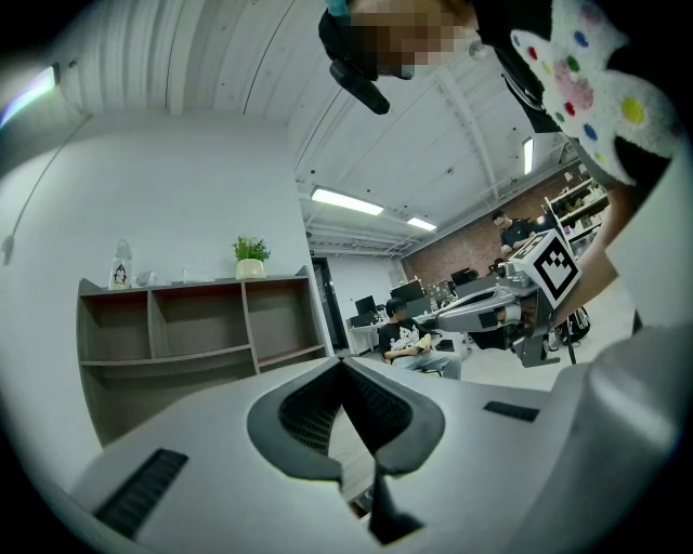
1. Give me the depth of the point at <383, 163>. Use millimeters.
Close to 2034 millimeters.
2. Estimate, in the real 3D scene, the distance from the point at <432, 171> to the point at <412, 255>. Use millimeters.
The distance is about 3331 millimeters.
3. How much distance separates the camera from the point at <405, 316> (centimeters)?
Maybe 172.5 centimeters.
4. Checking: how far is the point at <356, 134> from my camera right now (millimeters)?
It's roughly 1525 millimeters from the lens.
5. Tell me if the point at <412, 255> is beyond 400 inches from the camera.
No.
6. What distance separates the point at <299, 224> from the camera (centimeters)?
Roughly 87.2 centimeters.
